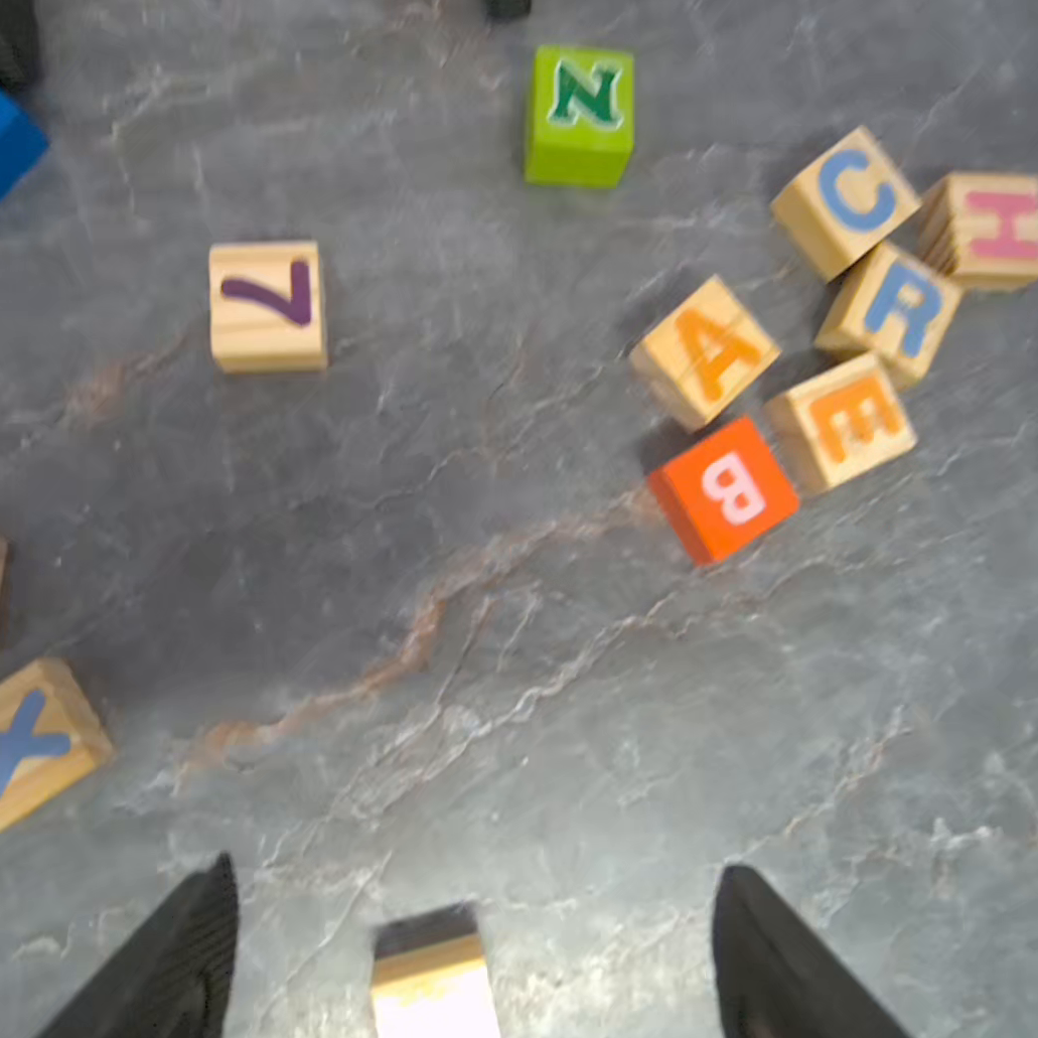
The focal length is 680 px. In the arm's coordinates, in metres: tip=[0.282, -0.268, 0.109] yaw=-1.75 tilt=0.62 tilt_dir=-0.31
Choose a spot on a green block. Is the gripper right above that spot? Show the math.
Green block: pixel (584, 80)
Spot straight below the gripper: (417, 773)
Offset right in the image ≈ 0.045 m
Offset up in the image ≈ 0.183 m
Image right, in the arm's axes = (cos(yaw), sin(yaw)) = (cos(-1.75), sin(-1.75)) = (-0.178, -0.984)
Image up, in the arm's axes = (-sin(yaw), cos(yaw)) = (0.984, -0.178)
Move = offset right × image right + offset up × image up = 0.045 × (-0.178, -0.984) + 0.183 × (0.984, -0.178) = (0.172, -0.077) m
Target = tip + move = (0.282, -0.268) + (0.172, -0.077) = (0.454, -0.345) m
Length of the move = √(0.172² + (-0.077)²) = 0.188 m
Lined up (within 0.02 m)? 0.188 ≥ 0.02, so no
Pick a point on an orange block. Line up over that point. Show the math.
Orange block: pixel (725, 495)
Spot straight below the gripper: (417, 773)
Offset right in the image ≈ 0.085 m
Offset up in the image ≈ 0.071 m
Image right, in the arm's axes = (cos(yaw), sin(yaw)) = (cos(-1.75), sin(-1.75)) = (-0.178, -0.984)
Image up, in the arm's axes = (-sin(yaw), cos(yaw)) = (0.984, -0.178)
Move = offset right × image right + offset up × image up = 0.085 × (-0.178, -0.984) + 0.071 × (0.984, -0.178) = (0.055, -0.096) m
Target = tip + move = (0.282, -0.268) + (0.055, -0.096) = (0.337, -0.364) m
Length of the move = √(0.055² + (-0.096)²) = 0.111 m
Lined up before moving (within 0.02 m)? 0.111 ≥ 0.02, so no
